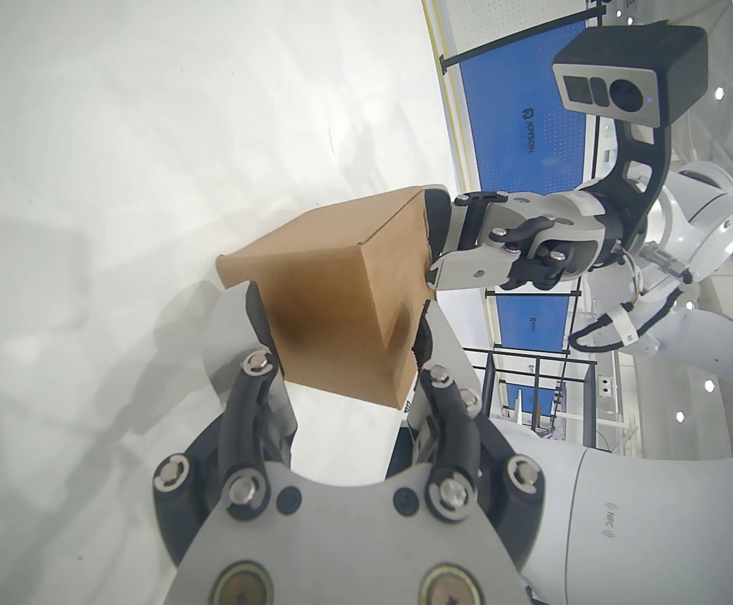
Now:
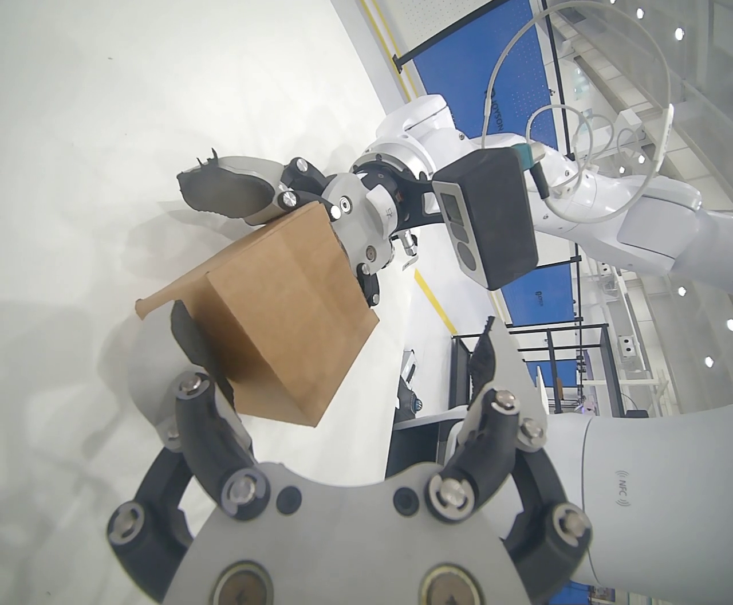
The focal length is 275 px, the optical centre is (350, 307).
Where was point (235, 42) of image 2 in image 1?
[338, 5]
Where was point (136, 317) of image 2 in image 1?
[214, 274]
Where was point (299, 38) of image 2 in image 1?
[389, 17]
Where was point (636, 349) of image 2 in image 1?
[613, 391]
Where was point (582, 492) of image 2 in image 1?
[569, 518]
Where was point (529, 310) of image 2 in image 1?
[521, 335]
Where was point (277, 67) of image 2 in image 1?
[368, 41]
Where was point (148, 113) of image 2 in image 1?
[255, 57]
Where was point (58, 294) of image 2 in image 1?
[146, 231]
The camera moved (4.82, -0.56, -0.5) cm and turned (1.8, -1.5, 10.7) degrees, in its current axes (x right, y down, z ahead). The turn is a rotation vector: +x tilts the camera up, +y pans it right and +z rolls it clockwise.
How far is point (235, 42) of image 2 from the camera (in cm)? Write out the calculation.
Same point in image 1: (338, 5)
Lens distortion: too large to triangulate
Depth by eye ≈ 21.5 cm
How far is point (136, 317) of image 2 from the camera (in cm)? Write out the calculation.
Same point in image 1: (214, 274)
Lens distortion: too large to triangulate
Depth by eye ≈ 14.0 cm
